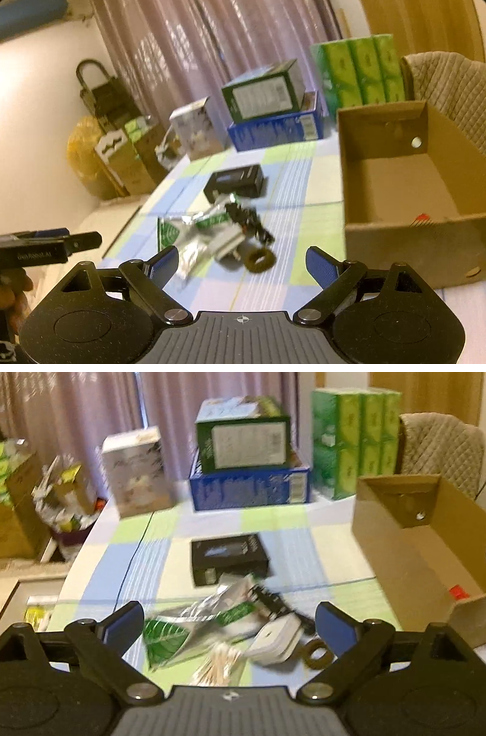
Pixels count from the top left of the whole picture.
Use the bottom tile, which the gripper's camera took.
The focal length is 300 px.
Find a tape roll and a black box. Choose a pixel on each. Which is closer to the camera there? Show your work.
Tape roll: pixel (318, 653), depth ≈ 37.3 cm
Black box: pixel (229, 559), depth ≈ 49.1 cm
Depths: 37.3 < 49.1
Closer to the camera: tape roll
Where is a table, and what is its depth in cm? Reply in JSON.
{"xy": [318, 535], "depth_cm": 59.5}
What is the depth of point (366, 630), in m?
0.093
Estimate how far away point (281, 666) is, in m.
0.364
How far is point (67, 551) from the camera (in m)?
1.168
